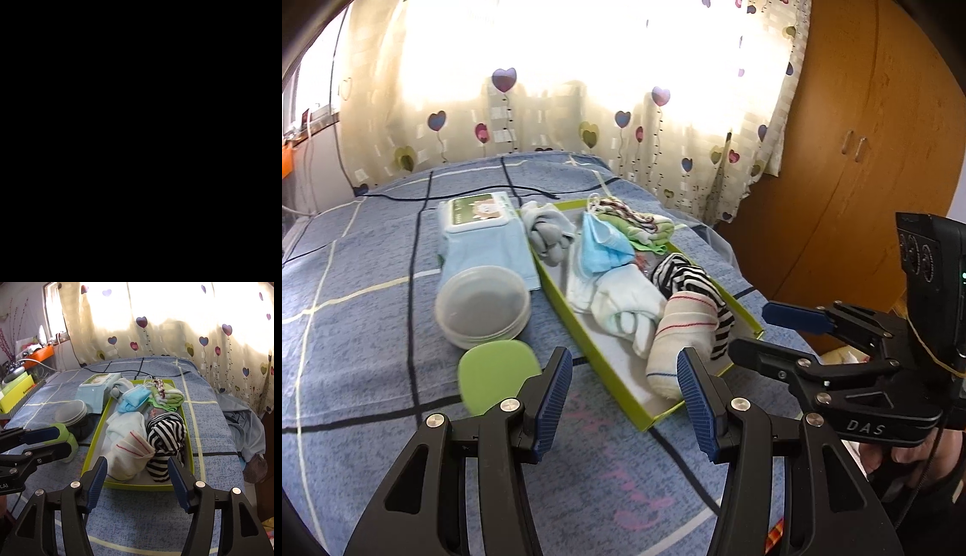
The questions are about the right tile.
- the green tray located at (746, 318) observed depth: 24.4 cm
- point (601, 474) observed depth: 14.3 cm
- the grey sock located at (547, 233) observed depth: 24.0 cm
